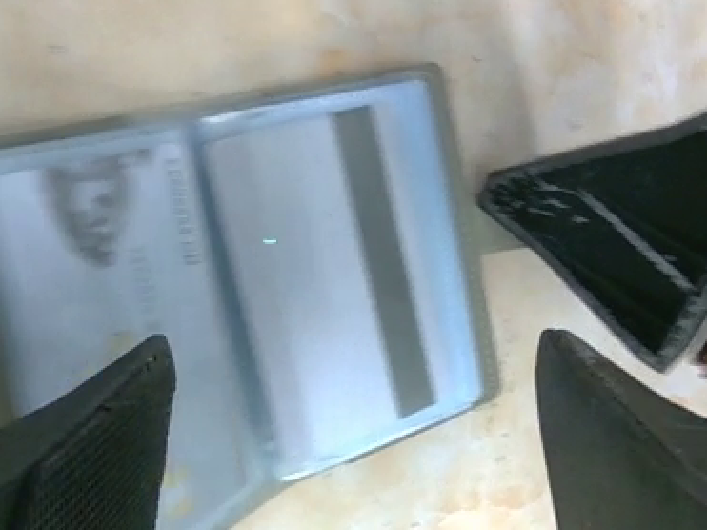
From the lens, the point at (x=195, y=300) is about 8 inches away.
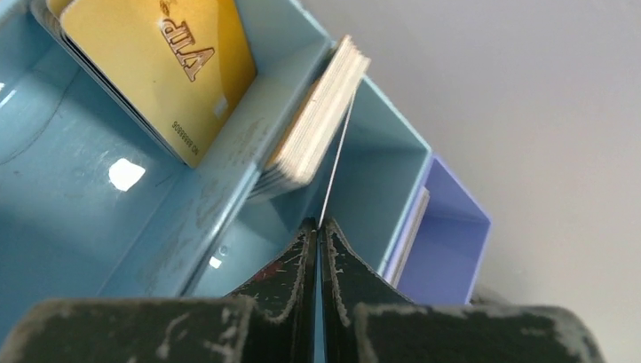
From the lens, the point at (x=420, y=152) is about 7 inches away.
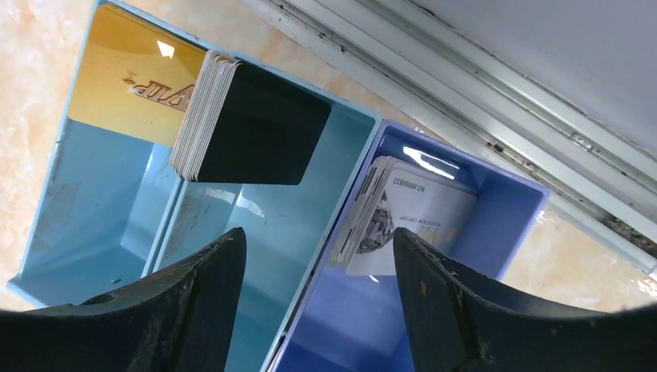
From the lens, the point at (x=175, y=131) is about 7 inches away.
